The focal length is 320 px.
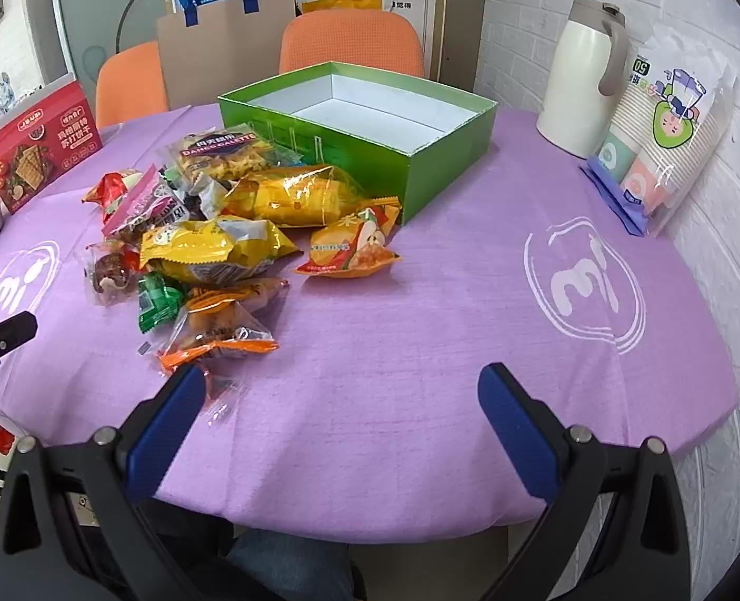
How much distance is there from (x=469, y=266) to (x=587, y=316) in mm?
111

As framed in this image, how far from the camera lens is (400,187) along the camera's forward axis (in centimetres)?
24.1

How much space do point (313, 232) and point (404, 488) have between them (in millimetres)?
202

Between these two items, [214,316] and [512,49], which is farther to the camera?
[512,49]

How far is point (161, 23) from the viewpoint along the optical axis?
0.508 m

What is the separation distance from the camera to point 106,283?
0.638 ft

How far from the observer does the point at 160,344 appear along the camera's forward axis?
192mm

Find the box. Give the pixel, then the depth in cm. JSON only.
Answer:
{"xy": [369, 121], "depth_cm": 40.3}

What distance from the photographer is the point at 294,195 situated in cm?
21.8

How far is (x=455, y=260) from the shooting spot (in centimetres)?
25.0

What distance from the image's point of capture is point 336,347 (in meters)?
0.202

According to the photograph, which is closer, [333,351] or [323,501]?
[323,501]

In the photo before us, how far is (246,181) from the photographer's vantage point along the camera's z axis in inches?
8.98

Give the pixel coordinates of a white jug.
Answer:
[586,74]

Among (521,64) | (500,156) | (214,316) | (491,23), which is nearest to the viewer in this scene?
(214,316)

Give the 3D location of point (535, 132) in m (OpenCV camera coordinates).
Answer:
(0.281, -0.268, 0.432)

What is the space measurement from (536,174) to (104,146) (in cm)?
71.0

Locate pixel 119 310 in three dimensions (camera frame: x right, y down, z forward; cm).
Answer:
(-20.1, 1.3, 20.4)

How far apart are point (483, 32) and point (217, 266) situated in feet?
3.780

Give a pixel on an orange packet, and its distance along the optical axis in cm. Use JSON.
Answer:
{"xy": [354, 253], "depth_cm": 21.8}
